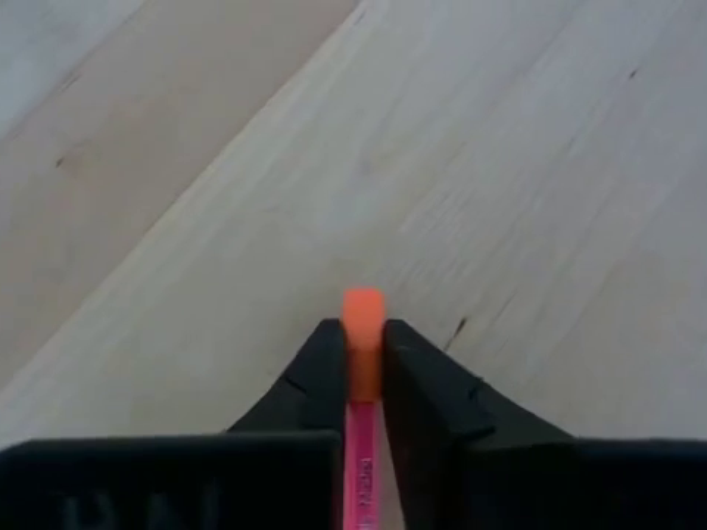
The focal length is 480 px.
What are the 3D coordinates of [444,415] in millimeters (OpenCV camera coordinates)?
(13, 21, 67)

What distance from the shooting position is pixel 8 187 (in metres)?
0.104

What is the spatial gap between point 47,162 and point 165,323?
0.155 ft

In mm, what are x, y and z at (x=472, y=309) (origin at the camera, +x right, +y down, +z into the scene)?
(24, 9, 101)

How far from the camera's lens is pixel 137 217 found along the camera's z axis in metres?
0.103

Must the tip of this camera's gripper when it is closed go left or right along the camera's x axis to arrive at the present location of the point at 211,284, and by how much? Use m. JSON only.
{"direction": "left", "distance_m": 0.034}

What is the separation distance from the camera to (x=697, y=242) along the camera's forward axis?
0.339ft

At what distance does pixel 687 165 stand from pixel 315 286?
84mm

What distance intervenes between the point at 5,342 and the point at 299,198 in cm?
7.2

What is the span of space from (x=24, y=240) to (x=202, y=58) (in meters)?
0.058

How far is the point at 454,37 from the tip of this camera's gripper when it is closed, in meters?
0.075

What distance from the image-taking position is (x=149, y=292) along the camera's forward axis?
10.0 centimetres

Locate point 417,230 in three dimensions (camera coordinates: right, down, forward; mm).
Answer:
(13, -7, 103)

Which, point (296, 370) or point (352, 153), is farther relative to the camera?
point (352, 153)

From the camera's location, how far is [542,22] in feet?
0.366

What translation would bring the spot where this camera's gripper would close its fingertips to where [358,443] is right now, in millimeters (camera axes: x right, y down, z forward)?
(-2, 16, -13)

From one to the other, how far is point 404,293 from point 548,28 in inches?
2.74

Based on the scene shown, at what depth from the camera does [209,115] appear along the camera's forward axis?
0.107 m

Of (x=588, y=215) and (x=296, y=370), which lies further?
(x=588, y=215)

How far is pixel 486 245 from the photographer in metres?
0.103

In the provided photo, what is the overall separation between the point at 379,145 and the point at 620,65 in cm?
5.7

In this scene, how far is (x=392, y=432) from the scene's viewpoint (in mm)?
95

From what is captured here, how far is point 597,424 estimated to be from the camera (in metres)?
0.097

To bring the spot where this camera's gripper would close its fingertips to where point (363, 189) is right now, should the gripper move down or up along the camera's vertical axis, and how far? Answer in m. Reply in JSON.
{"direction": "up", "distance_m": 0.037}
